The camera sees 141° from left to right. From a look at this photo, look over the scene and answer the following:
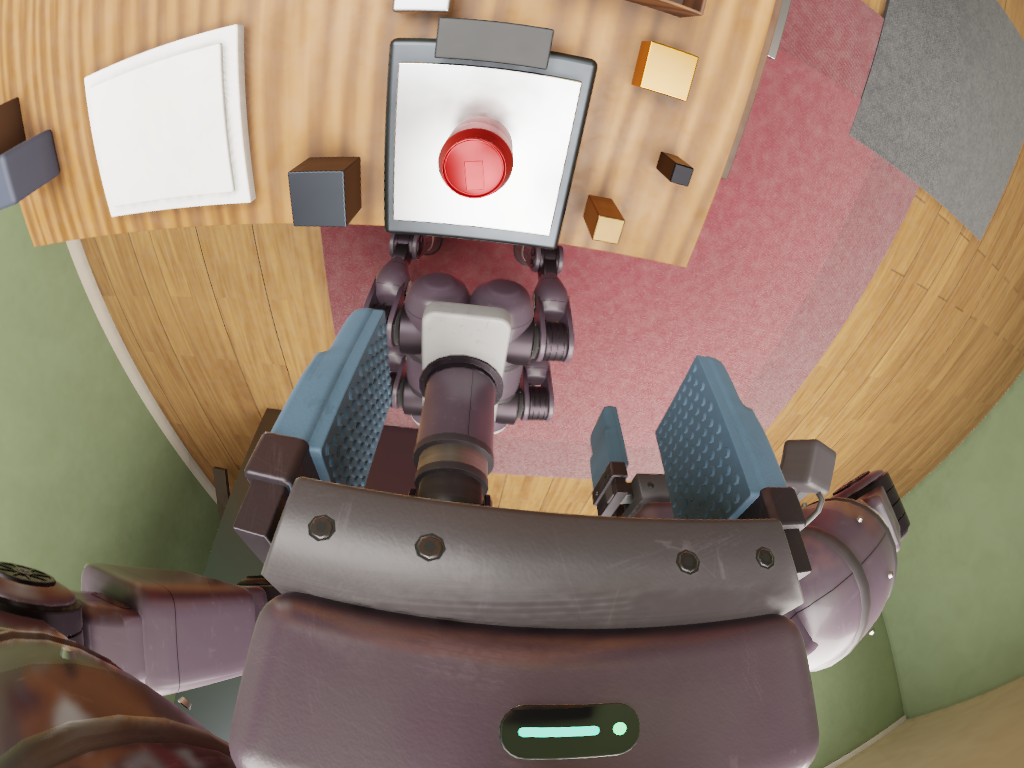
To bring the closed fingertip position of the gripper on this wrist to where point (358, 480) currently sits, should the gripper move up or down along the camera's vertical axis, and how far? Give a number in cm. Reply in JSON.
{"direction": "down", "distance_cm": 2.8}

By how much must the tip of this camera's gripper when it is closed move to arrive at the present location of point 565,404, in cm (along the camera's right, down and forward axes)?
(23.5, 9.5, 174.4)

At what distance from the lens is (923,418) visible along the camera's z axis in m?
2.12

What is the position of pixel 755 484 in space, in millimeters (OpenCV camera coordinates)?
(58, 24, 86)

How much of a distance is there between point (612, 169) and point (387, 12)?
31.9cm

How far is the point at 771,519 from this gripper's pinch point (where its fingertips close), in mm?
81

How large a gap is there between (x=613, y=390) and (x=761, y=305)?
750 millimetres

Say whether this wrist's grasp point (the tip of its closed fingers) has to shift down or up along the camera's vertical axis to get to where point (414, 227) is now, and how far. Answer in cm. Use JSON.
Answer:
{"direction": "up", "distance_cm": 17.1}

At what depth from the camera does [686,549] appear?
6.4cm

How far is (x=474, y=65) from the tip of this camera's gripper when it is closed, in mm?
332

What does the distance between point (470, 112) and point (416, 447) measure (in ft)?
2.00

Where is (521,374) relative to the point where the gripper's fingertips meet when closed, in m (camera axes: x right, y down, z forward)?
(0.018, -0.025, 1.028)

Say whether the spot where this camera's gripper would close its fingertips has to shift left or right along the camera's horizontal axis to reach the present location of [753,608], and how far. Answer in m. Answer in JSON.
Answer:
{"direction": "right", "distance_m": 0.034}

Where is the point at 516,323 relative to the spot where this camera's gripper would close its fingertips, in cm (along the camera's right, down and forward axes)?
(0.2, -12.9, 76.3)

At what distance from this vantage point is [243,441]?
2156mm

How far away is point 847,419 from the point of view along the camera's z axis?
6.769ft

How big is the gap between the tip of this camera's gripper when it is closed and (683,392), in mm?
48

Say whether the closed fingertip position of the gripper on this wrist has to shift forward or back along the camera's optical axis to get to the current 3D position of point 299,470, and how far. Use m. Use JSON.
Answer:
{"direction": "back", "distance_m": 0.058}

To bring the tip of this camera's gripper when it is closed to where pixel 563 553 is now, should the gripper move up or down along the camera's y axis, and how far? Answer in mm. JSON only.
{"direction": "down", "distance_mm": 29}

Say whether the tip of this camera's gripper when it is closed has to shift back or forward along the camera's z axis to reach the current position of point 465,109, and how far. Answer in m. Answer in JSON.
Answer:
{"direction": "forward", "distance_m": 0.195}
